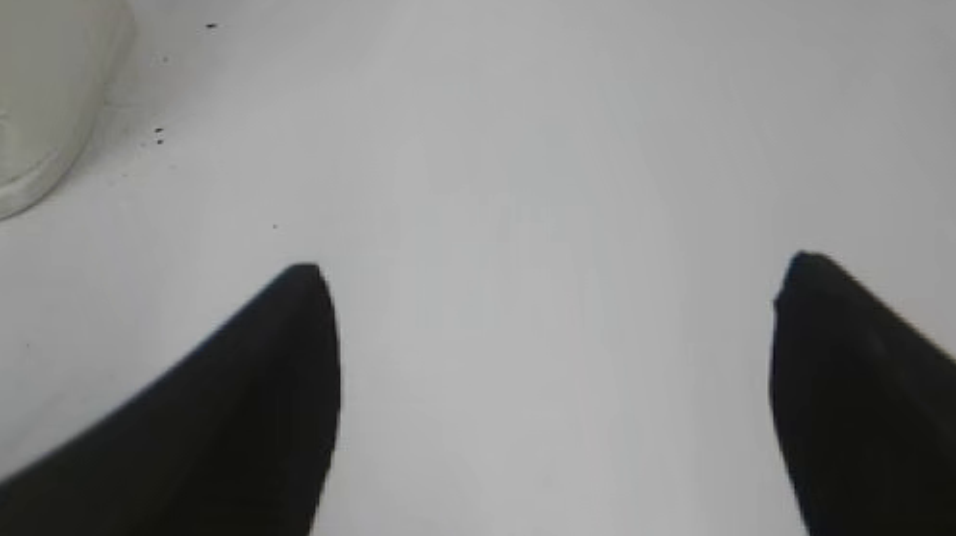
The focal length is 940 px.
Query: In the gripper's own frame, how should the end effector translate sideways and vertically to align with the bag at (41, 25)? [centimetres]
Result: 19.8 cm to the left, then 4.0 cm down
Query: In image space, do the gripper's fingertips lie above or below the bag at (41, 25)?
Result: below
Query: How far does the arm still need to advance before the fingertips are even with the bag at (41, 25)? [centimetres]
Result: approximately 26.3 cm
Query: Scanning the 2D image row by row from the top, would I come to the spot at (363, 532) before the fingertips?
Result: no
